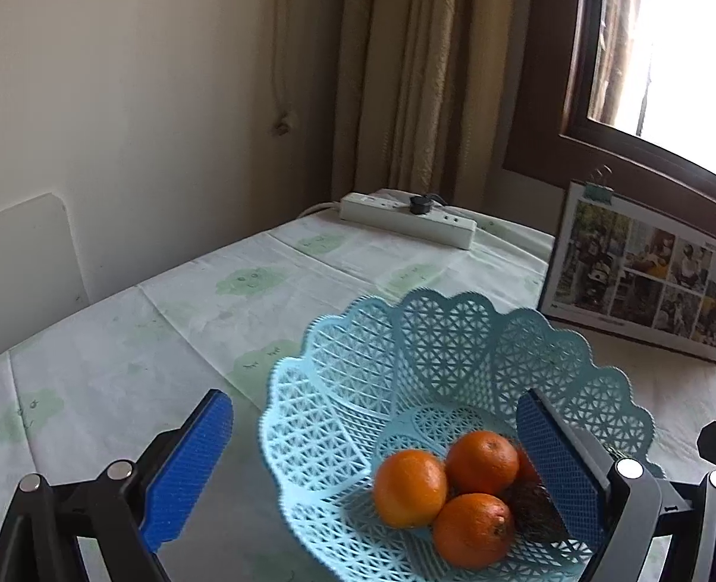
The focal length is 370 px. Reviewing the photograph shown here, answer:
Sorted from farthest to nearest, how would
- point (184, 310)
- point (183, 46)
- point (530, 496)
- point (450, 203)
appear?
point (450, 203)
point (183, 46)
point (184, 310)
point (530, 496)

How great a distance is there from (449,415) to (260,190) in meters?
0.659

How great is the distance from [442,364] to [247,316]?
163mm

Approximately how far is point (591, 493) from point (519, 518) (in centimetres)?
10.1

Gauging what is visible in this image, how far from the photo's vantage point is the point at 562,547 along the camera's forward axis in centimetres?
12.7

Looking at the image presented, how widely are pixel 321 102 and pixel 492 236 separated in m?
0.517

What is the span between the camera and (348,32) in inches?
25.58

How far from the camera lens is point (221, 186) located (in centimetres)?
67.0

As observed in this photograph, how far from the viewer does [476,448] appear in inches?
6.49

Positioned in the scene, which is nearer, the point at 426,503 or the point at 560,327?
the point at 426,503

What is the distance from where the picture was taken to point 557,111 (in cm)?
64.0

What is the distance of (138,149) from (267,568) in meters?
0.615

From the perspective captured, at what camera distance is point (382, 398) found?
0.226 m

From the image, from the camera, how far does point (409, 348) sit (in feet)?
0.806

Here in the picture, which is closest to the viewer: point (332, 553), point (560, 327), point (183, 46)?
point (332, 553)

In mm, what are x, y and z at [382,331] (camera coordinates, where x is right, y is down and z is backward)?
(16, 27, -239)

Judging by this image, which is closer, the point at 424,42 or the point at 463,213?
the point at 463,213

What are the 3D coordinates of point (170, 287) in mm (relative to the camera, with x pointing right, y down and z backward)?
(-182, -4, -321)

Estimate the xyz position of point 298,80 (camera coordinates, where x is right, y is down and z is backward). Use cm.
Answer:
(-13.1, -45.2, -68.7)

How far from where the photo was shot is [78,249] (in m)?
0.478

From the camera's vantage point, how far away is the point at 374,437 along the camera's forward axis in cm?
20.8

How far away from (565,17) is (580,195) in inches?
22.95

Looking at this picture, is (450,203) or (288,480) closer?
(288,480)
